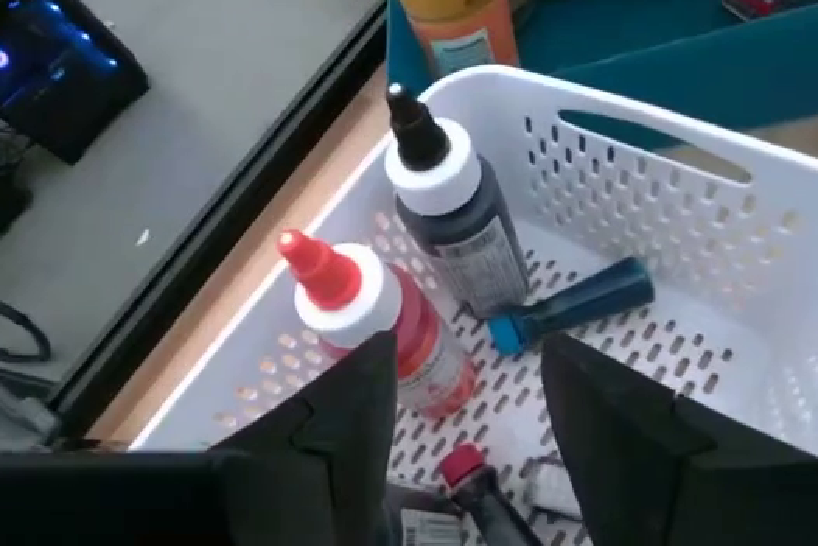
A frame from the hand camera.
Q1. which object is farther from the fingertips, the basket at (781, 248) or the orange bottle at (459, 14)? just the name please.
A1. orange bottle

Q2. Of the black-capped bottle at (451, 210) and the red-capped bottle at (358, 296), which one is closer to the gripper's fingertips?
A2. red-capped bottle

